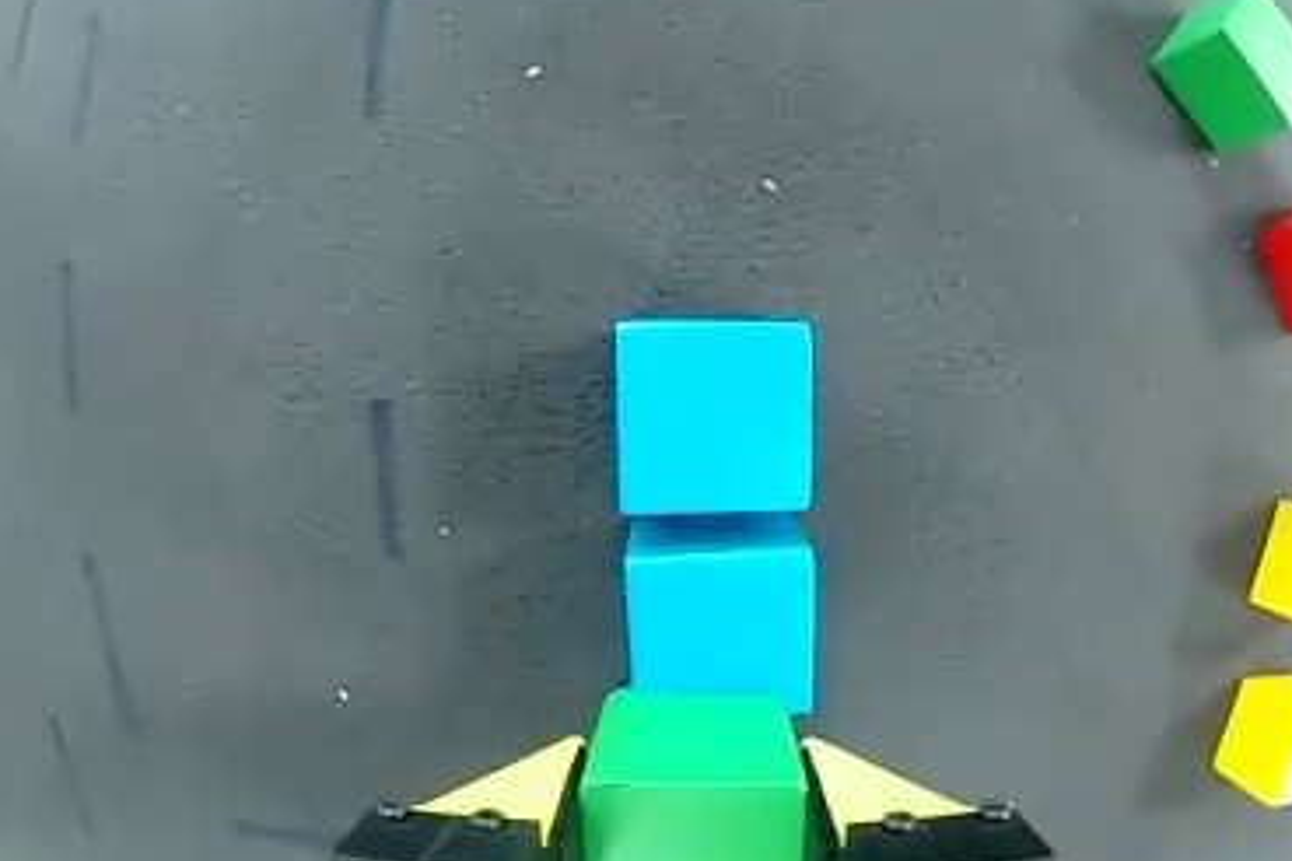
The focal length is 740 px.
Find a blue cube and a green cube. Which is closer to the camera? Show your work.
Blue cube: pixel (716, 586), depth ≈ 11.5 cm
Green cube: pixel (695, 785), depth ≈ 8.8 cm
Comparison: 8.8 < 11.5
Closer to the camera: green cube
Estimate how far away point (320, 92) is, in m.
0.126
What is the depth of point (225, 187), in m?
0.126
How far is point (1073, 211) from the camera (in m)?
0.143
